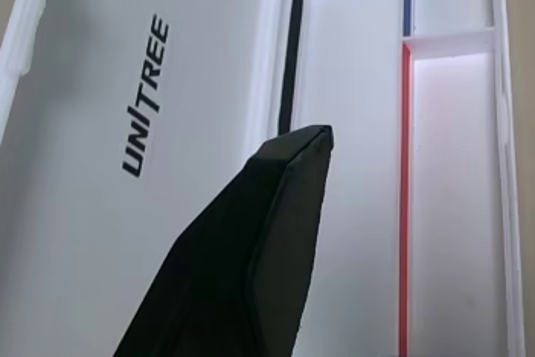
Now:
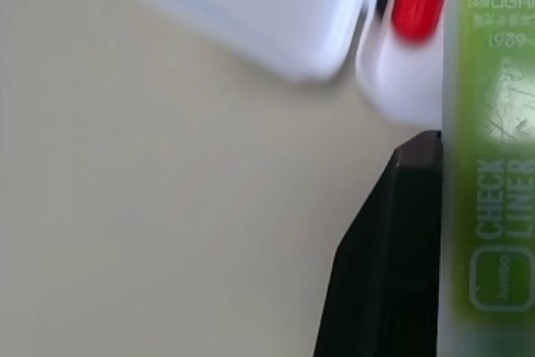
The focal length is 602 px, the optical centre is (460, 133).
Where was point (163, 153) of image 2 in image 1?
out of view
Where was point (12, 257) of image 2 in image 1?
out of view
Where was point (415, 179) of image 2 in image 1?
on the gripper
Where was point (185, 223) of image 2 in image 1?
out of view
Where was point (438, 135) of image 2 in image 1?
on the gripper
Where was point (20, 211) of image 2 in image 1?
out of view
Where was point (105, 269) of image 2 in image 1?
out of view
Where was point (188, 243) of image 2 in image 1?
out of view
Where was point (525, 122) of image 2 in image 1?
out of view
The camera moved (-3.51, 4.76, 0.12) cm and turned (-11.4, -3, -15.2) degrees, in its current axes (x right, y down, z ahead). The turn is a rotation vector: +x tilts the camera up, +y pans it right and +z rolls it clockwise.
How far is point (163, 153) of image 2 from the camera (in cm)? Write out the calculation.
In image 1: out of view, so can't triangulate
Depth ≈ 22.0 cm
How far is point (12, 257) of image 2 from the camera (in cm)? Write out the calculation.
In image 1: out of view, so can't triangulate
Depth ≈ 21.9 cm
